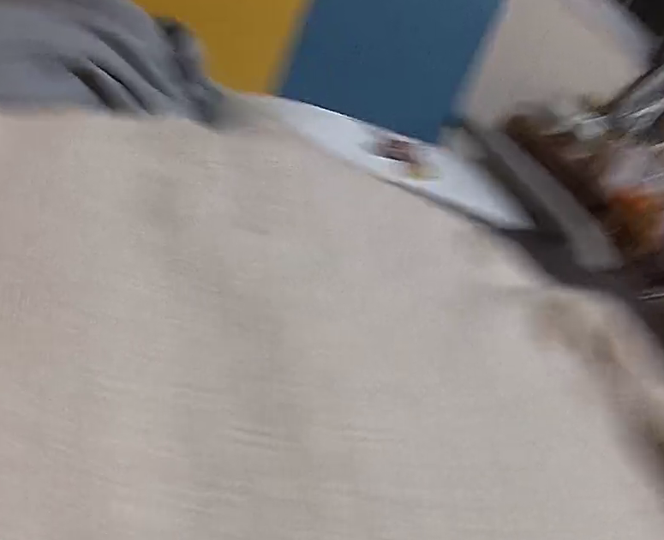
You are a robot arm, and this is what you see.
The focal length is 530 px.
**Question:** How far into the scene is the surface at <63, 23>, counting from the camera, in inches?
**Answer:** About 22.4 inches from the camera.

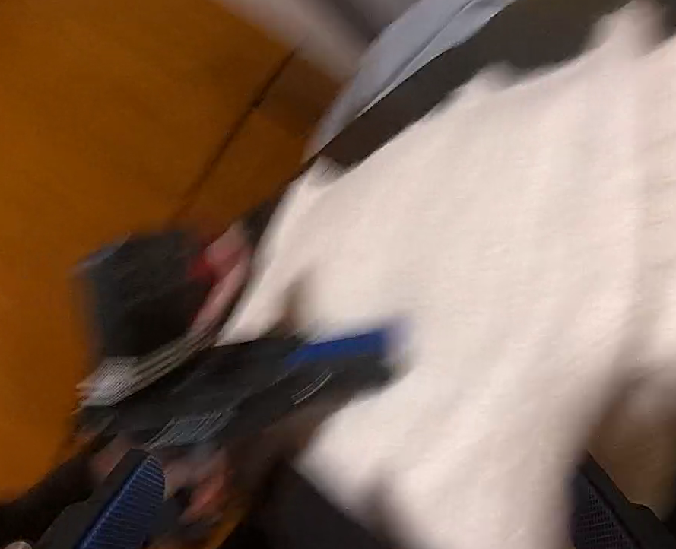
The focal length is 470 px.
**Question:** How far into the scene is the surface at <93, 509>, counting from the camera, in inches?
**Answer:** About 3.1 inches from the camera.

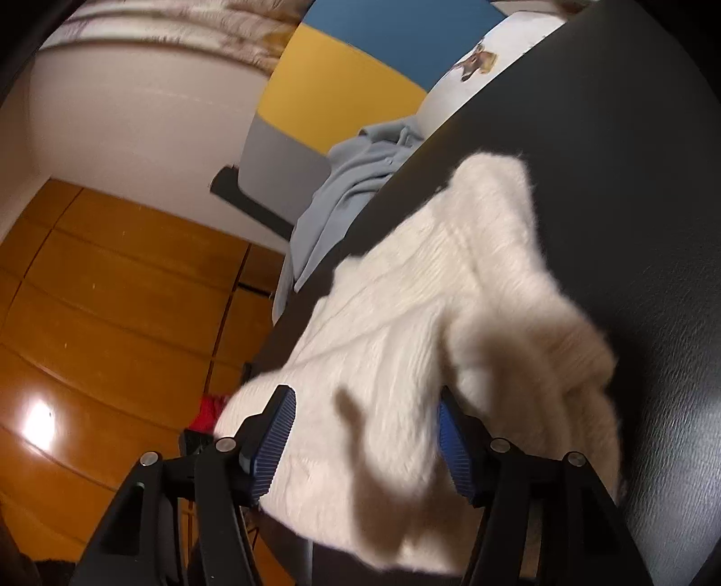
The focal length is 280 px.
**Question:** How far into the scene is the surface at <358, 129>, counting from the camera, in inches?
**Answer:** About 27.5 inches from the camera.

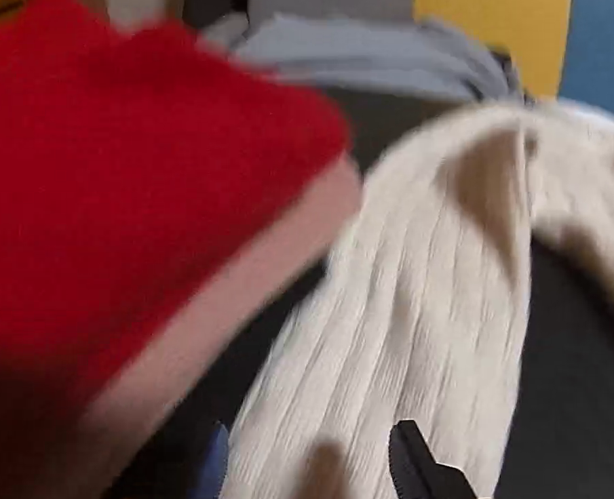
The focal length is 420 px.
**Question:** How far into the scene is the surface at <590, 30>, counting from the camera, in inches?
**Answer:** About 29.0 inches from the camera.

